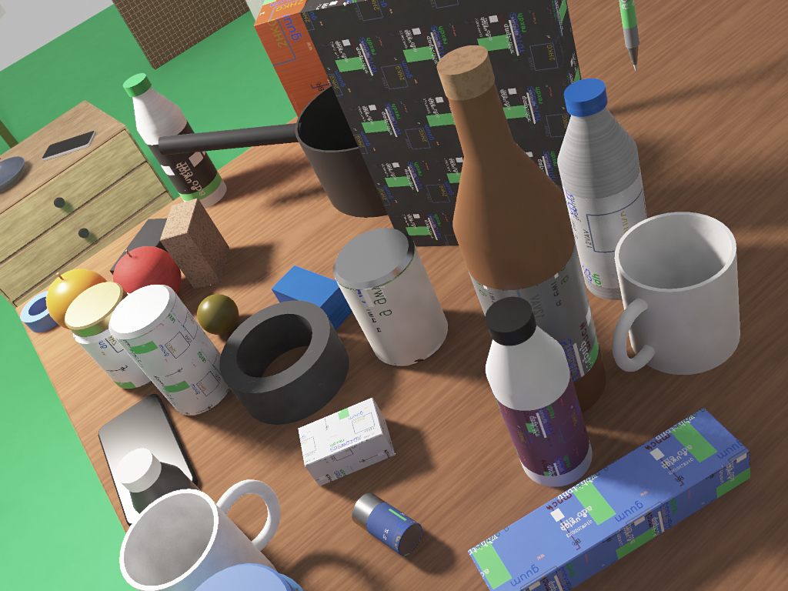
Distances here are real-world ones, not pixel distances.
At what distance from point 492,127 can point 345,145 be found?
0.540 m

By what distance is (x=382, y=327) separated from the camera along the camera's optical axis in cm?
66.8

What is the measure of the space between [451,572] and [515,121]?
0.368m

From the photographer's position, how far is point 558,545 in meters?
0.506

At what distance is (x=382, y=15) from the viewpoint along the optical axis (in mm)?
628

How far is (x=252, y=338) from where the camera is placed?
0.744m

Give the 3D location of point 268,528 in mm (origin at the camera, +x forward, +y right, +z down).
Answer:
(597, -97, 179)

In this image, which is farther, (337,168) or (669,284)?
(337,168)

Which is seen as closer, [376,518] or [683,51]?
[376,518]

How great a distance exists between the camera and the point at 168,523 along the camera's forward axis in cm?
57.2

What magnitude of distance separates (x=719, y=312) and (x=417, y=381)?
0.847 ft

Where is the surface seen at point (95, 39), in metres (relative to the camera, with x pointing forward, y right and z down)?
(4.390, -1.687, -1.444)

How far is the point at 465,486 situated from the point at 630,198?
25.9 centimetres

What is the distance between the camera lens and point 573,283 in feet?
1.748

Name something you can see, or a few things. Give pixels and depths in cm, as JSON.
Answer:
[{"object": "ball", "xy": [218, 314], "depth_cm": 79.7}, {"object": "bottle", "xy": [535, 395], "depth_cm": 50.1}]

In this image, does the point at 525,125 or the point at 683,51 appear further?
the point at 683,51

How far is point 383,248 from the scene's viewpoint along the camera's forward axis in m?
0.659

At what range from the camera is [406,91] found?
67.6 centimetres
